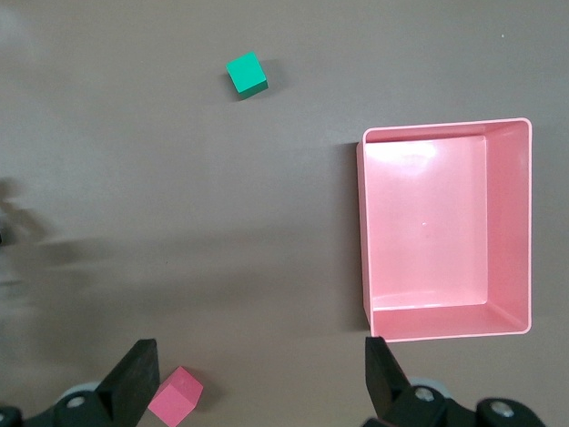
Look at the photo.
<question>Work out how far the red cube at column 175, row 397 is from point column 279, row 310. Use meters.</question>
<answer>0.227 meters or so.</answer>
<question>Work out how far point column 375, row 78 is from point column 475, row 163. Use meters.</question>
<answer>0.226 meters or so.</answer>
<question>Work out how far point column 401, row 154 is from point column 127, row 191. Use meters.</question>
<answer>0.480 meters or so.</answer>
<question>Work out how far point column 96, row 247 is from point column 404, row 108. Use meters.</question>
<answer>0.593 meters or so.</answer>
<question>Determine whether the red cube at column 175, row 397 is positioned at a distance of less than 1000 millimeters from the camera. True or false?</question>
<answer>True</answer>
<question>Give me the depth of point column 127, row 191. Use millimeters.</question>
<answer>The camera is 618 millimeters from point column 127, row 191.</answer>
